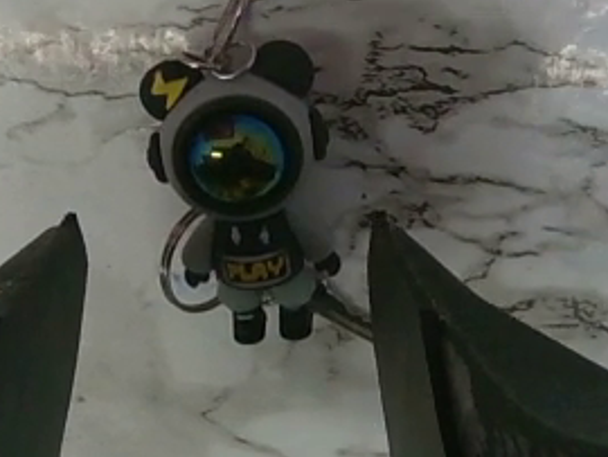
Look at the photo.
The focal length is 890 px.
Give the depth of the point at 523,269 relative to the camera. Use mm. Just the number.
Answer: 174
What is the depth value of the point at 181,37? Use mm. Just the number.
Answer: 160
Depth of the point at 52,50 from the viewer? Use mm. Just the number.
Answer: 165
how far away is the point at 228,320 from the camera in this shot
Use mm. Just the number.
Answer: 190
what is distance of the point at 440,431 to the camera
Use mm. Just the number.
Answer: 93
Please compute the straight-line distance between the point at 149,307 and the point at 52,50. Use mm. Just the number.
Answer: 59
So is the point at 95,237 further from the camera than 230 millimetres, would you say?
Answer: no
